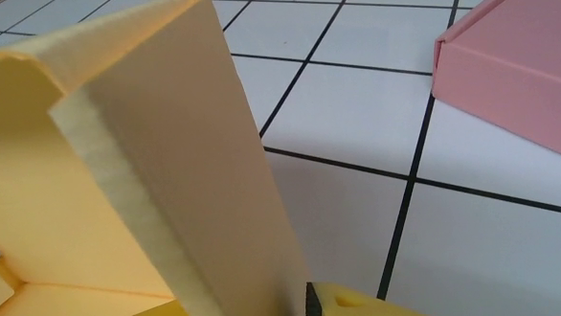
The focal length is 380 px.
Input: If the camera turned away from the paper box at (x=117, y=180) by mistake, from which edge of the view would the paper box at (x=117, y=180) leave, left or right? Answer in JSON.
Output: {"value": "left"}
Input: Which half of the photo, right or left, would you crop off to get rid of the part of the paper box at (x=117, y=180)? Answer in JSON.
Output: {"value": "left"}
